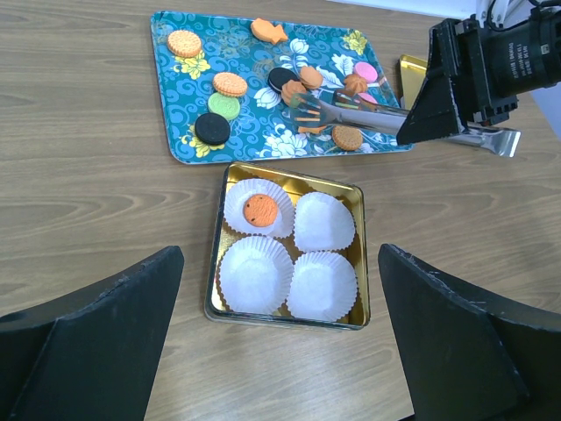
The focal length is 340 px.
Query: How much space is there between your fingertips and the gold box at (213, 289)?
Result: That's about 22.4 centimeters.
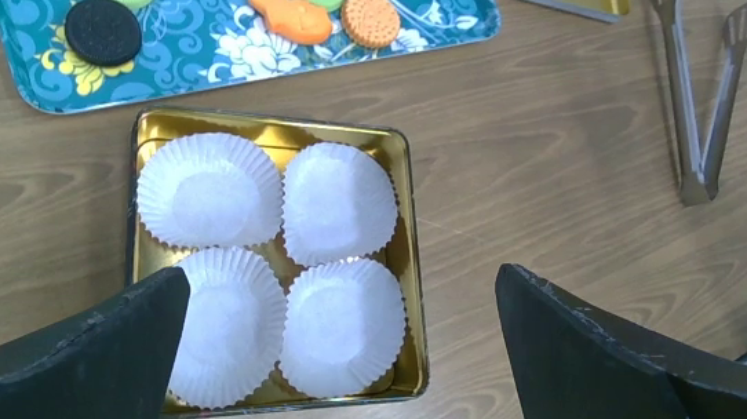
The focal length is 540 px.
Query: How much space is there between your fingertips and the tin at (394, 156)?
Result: That's about 22.4 centimeters.
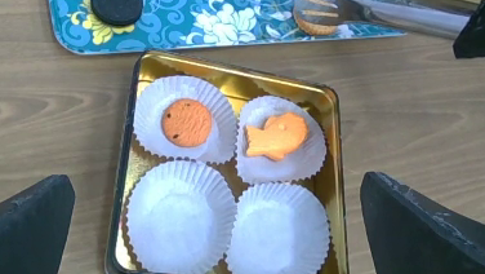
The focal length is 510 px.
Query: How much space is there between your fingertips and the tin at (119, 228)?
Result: That's about 22.6 centimeters.
